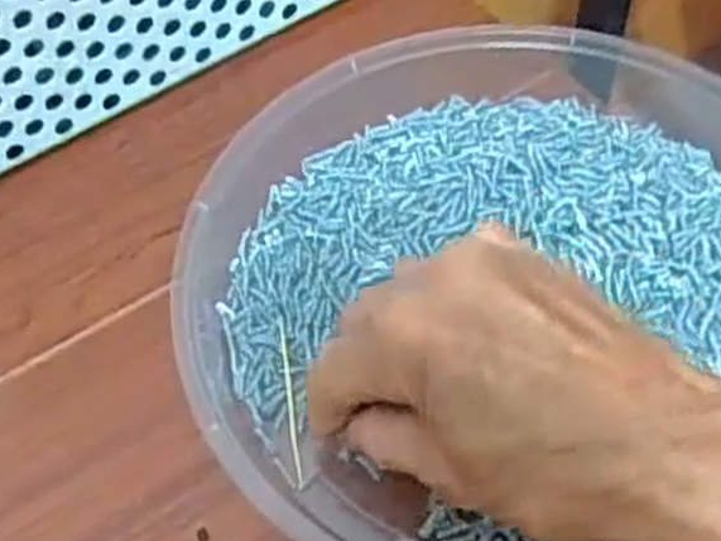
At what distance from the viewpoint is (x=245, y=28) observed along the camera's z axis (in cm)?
45.9

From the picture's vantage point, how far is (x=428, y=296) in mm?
267

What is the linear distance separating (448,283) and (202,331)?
12.2 centimetres

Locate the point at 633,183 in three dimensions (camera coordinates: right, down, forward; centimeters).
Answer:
(10.3, -3.2, 38.0)

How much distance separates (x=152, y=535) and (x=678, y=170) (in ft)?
0.784

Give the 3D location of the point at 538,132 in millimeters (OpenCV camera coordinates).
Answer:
(71, -55, 402)

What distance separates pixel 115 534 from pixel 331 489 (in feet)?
0.247

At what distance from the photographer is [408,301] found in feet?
0.879

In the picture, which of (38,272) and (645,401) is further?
(38,272)

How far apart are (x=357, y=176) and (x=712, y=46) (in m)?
0.947

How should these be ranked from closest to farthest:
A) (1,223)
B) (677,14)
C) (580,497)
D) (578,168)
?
(580,497) < (578,168) < (1,223) < (677,14)

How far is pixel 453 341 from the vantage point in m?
0.259

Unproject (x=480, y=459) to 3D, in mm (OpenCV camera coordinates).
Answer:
(31, 49, 258)

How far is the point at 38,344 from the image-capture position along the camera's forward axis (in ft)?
1.273

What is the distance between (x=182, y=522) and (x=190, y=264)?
9.0cm

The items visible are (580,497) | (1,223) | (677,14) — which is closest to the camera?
(580,497)

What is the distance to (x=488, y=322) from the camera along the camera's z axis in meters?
0.262

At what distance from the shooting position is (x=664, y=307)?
355 millimetres

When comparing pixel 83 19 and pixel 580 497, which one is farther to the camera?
pixel 83 19

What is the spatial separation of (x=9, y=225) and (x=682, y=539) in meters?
0.306

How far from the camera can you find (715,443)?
0.242 meters

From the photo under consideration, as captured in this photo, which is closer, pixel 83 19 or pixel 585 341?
pixel 585 341

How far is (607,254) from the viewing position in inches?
14.33
